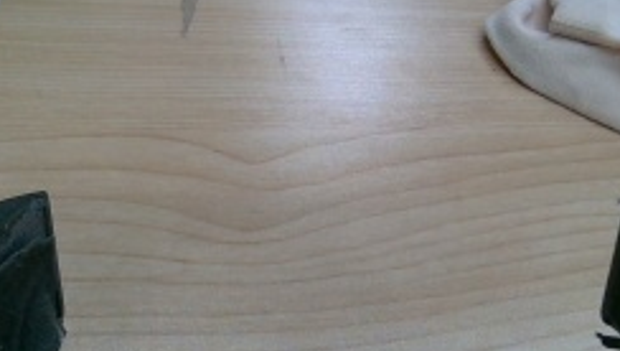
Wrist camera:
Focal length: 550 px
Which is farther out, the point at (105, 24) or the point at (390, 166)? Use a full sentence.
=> Of the point at (105, 24) and the point at (390, 166), the one farther from the camera is the point at (105, 24).
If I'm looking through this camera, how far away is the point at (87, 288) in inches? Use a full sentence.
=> The distance between the lens and the point at (87, 288) is 5.0 inches.
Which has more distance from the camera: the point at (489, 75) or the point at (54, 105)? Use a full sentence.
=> Ranking the point at (54, 105) and the point at (489, 75) by depth, the farther comes out as the point at (489, 75).
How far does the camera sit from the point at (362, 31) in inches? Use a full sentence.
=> Measured from the camera, the point at (362, 31) is 8.6 inches away.
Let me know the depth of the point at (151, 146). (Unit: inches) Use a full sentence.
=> The depth of the point at (151, 146) is 6.4 inches.
